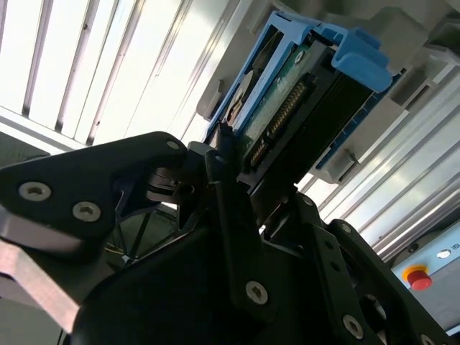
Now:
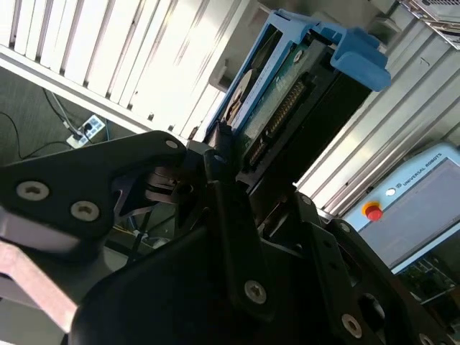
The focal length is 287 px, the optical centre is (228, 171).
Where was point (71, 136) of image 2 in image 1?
hidden
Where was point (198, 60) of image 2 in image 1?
[181, 79]
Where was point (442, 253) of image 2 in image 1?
out of view
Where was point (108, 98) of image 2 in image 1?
[58, 130]
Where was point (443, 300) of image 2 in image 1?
out of view
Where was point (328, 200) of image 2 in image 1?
hidden
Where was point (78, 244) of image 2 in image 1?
on the gripper
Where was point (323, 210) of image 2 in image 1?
hidden
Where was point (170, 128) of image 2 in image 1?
hidden
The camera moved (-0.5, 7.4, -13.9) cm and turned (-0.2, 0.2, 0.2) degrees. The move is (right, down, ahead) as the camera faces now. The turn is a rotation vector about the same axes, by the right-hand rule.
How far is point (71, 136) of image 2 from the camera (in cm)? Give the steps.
In image 1: hidden, so can't triangulate
Depth ≈ 143.8 cm
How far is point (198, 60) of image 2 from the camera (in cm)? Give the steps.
In image 1: (181, 79)
Lens distortion: small
With the camera's turn undone = (181, 79) rotated by (0.2, -0.2, -0.2) degrees = (180, 78)
Parallax in x = 180 - 198 = -18 px
Pixels from centre = 180 - 228 = -48 px
Depth = (focal length * move right - pixels from centre * move ahead) / parallax = (287 * (-0.5) - (-48) * (-13.9)) / (-18) = (-143.5 - 667.2) / (-18) = -810.7 / (-18) = 45.0 cm
